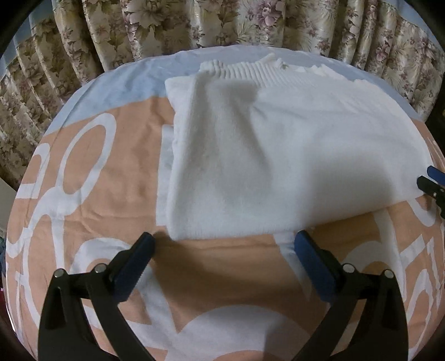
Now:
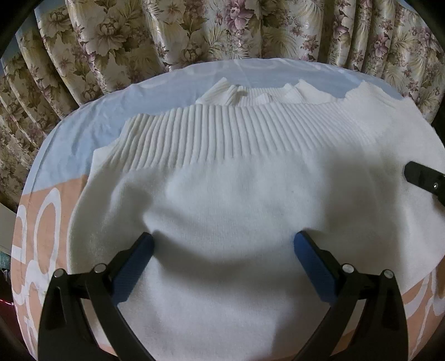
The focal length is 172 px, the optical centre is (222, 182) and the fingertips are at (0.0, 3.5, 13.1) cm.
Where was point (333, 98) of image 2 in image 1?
[346, 79]
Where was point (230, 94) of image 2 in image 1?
[278, 63]
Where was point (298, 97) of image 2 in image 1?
[323, 73]
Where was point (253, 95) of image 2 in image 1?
[292, 68]
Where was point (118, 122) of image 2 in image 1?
[180, 69]
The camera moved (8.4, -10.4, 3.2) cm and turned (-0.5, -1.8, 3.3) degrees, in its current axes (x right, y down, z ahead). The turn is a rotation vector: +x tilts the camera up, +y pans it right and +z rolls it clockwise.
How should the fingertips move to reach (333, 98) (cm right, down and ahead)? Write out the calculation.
In image 1: (346, 79)
Lens distortion: too large to triangulate
Depth by eye ≈ 18.8 cm
Right of the camera ≈ 16.0 cm
Down from the camera ≈ -12.1 cm
From the fingertips = (right, down, depth) - fingertips = (16.0, -12.1, 18.8) - (0.0, 3.5, 13.1) = (16.0, -15.6, 5.7) cm
Would the fingertips close on that exact spot? no
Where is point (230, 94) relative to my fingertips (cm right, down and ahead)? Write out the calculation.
In image 1: (278, 63)
Lens distortion: too large to triangulate
Depth by eye ≈ 19.7 cm
Right of the camera ≈ 1.1 cm
Down from the camera ≈ -11.1 cm
From the fingertips = (right, down, depth) - fingertips = (1.1, -11.1, 19.7) - (0.0, 3.5, 13.1) = (1.1, -14.6, 6.6) cm
Would the fingertips close on that exact spot? no
